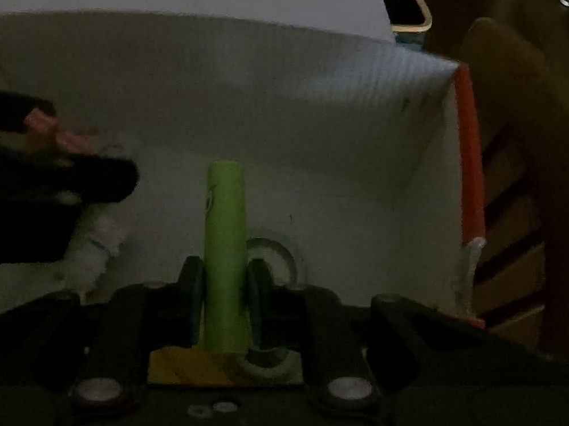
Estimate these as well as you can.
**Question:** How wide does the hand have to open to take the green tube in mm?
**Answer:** Around 15 mm.

